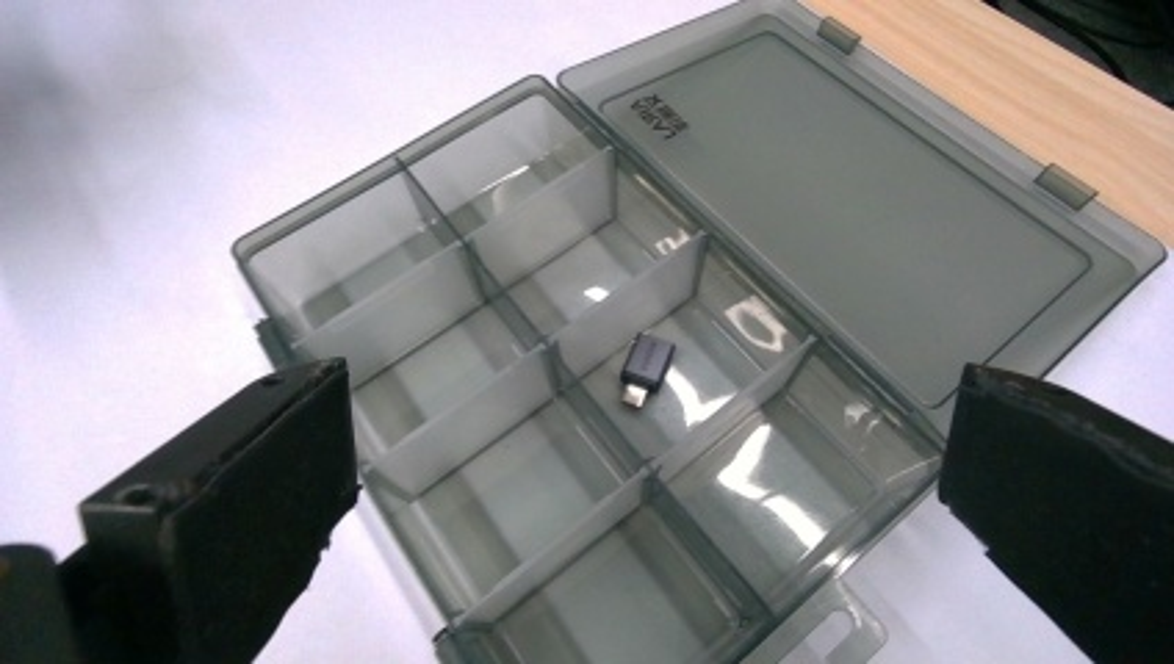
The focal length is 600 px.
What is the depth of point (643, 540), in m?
0.192
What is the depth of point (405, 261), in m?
0.245
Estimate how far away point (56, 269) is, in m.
0.257
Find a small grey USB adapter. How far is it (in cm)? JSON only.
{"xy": [649, 355], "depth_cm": 21.2}
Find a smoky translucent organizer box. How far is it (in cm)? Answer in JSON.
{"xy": [735, 200], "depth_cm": 23.7}
